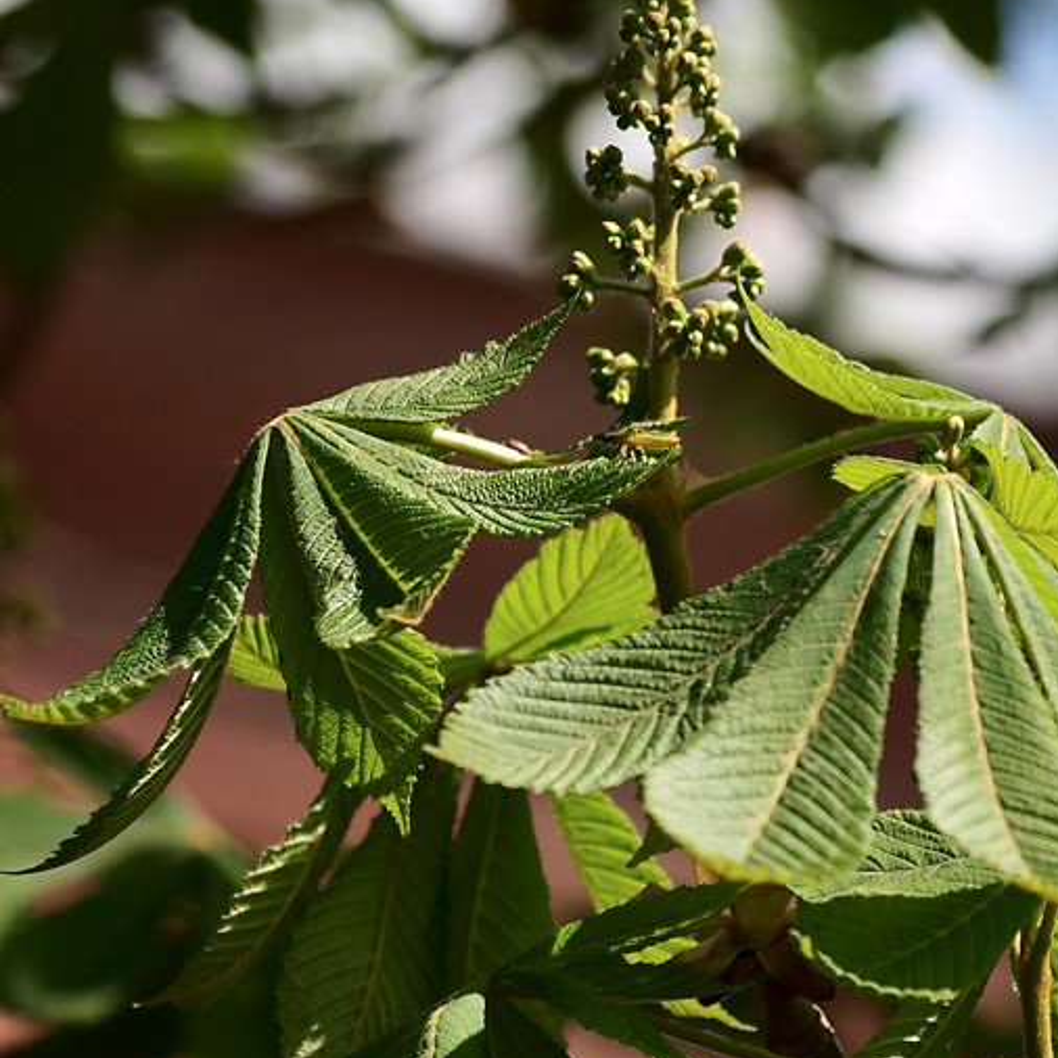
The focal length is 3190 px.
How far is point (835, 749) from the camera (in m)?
0.556
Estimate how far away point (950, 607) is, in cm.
59.1
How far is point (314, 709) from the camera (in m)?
0.601
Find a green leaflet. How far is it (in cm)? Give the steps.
Pixel: (640, 678)
Edges: (473, 770), (875, 519)
Size in pixels = √((875 - 473)² + (770 - 519)²) = 474 px
Real size ≈ 8.4 cm
Distance = focal length × real size / size in pixels = 3190 × 8.4 / 474 = 56.5 cm
